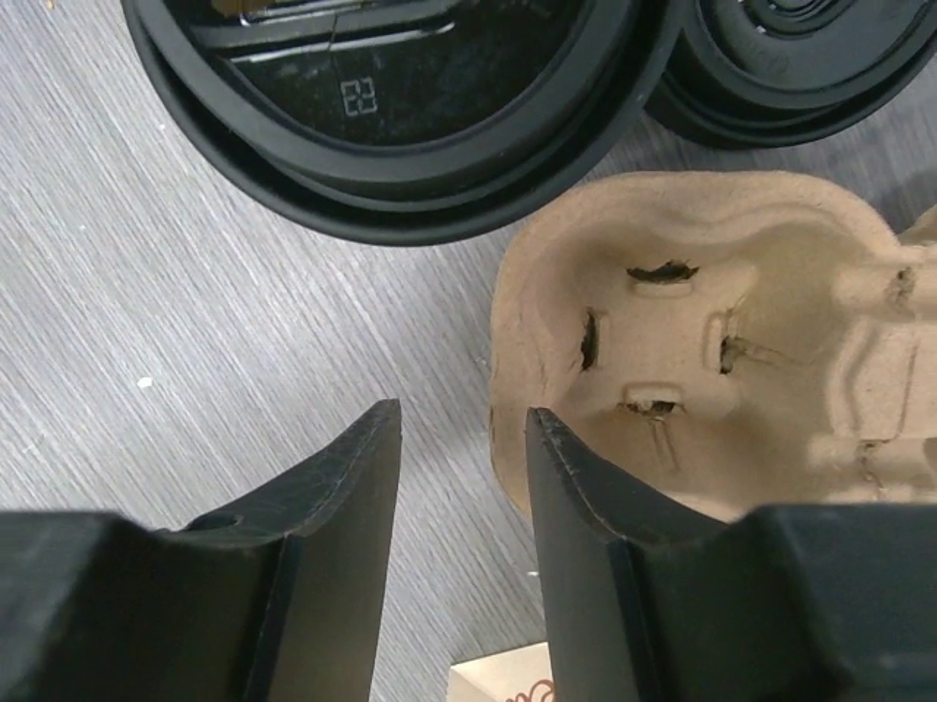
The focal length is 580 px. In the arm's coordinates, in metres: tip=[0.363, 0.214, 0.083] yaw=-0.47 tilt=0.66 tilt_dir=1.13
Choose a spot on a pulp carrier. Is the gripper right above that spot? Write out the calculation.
Pulp carrier: at (703, 335)
Going straight down, the gripper lands at: (467, 360)
Gap right in the picture ~ 0.080 m
Gap up in the picture ~ 0.013 m
Picture right, in the arm's axes = (cos(yaw), sin(yaw)) = (cos(-0.47), sin(-0.47)) = (0.892, -0.453)
Picture up, in the arm's axes = (-sin(yaw), cos(yaw)) = (0.453, 0.892)
Move = gap right * picture right + gap up * picture up = 0.080 * (0.892, -0.453) + 0.013 * (0.453, 0.892) = (0.077, -0.025) m
Goal = tip + move = (0.363, 0.214) + (0.077, -0.025) = (0.440, 0.189) m
Length of the move = sqrt(0.077**2 + (-0.025)**2) = 0.081 m
Lined up (within 0.02 m)? 0.081 >= 0.02, so no
